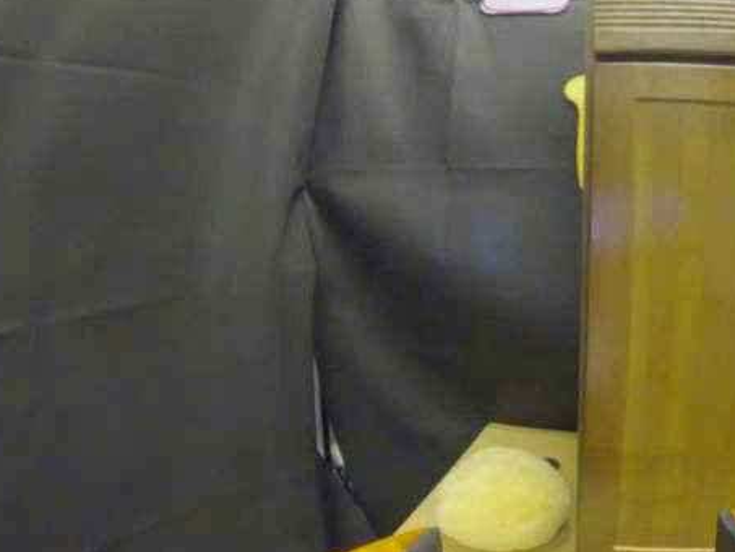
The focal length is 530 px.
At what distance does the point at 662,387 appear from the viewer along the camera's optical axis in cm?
40.8

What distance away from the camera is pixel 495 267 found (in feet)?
3.367

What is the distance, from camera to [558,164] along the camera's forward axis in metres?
0.944

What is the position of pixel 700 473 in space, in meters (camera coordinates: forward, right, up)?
(0.401, 0.309, -0.232)

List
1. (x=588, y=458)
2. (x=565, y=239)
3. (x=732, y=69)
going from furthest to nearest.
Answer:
(x=565, y=239) > (x=588, y=458) > (x=732, y=69)

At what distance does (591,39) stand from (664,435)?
43.6 cm

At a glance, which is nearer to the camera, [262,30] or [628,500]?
[628,500]

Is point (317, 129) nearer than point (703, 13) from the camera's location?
No

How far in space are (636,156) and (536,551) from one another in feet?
1.961

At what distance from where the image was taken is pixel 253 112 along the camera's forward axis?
990 millimetres

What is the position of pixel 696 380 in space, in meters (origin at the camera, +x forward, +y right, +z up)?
(0.391, 0.291, -0.113)

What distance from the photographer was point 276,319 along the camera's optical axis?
3.460ft

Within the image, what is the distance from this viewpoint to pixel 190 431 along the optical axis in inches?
34.90

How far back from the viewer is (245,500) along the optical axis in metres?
0.955

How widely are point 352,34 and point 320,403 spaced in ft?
3.249

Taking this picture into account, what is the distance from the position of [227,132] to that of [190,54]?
0.189 meters

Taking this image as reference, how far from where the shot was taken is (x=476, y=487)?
646 mm

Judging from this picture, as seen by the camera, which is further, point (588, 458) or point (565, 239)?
point (565, 239)

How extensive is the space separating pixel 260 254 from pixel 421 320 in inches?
14.86

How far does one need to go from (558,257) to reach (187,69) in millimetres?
835

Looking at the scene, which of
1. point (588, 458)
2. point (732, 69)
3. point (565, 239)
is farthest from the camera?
point (565, 239)

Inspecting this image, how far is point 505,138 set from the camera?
986mm

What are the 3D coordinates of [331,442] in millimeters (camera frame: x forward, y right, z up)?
(1291, -118, -476)
